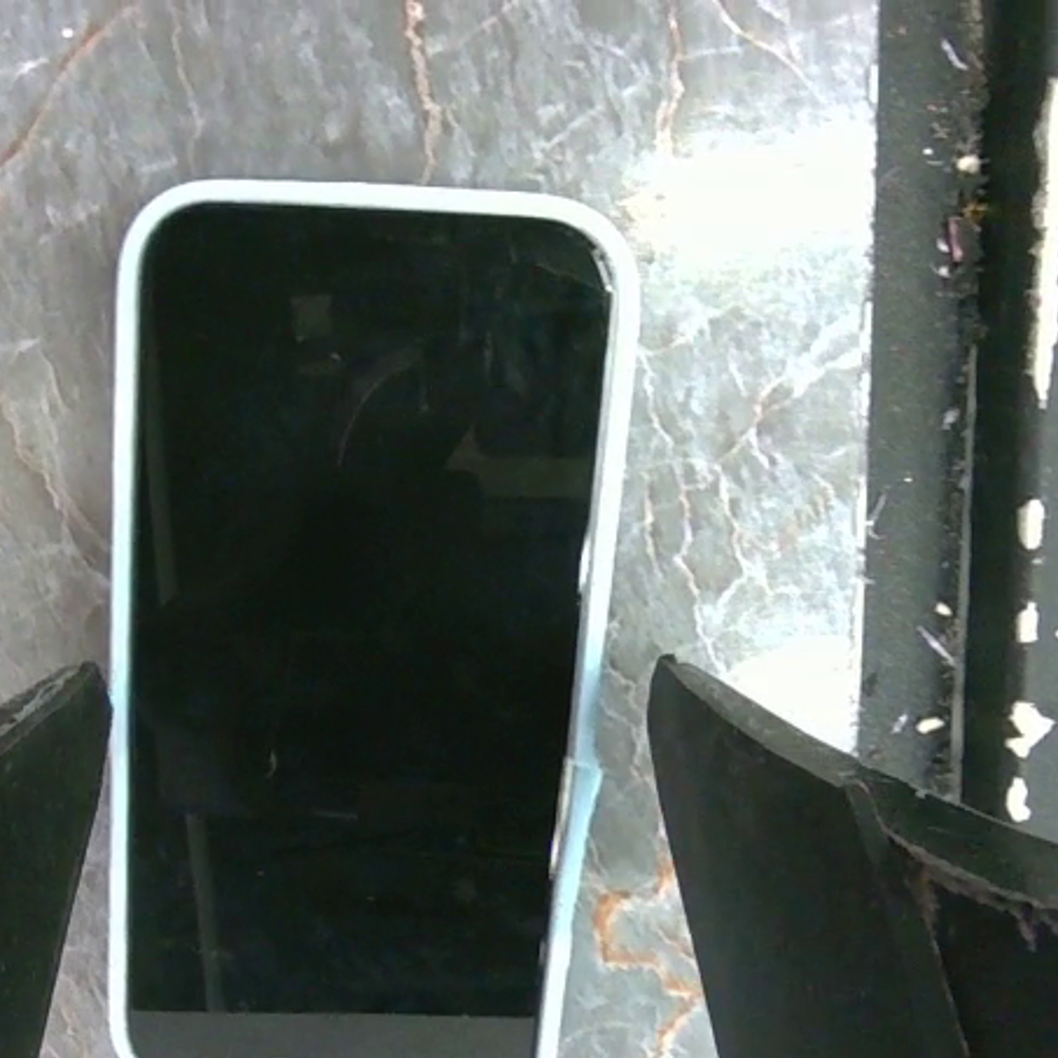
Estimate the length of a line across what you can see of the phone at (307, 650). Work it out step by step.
Physical span ≈ 7.7 cm
Edge pixels: (113, 646), (598, 656)
Span in the image = √((598 - 113)² + (656 - 646)²) = 485 px
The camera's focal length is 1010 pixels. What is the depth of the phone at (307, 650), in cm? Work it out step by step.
Distance = focal length · physical span / span in the image = 1010 · 7.7 / 485 = 16.0 cm
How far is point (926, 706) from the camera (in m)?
0.160
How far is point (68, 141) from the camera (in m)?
0.158
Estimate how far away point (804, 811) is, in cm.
9.5
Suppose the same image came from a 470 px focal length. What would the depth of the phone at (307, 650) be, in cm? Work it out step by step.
Distance = focal length · physical span / span in the image = 470 · 7.7 / 485 = 7.5 cm
